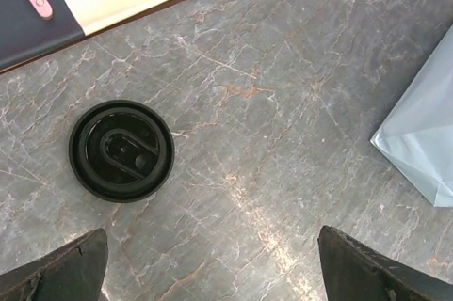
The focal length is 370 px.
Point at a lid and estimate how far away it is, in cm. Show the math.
Position in the image: (121, 150)
Edge pixels: (84, 114), (158, 187)
Span in the image = √((158 − 84)² + (187 − 114)²) = 104 px
True span ≈ 8.7 cm
Depth = focal length × true span / span in the image = 370 × 8.7 / 104 = 31.0 cm
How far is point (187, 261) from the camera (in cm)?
33.8
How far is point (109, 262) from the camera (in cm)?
32.1
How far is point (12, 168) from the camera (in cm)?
30.3
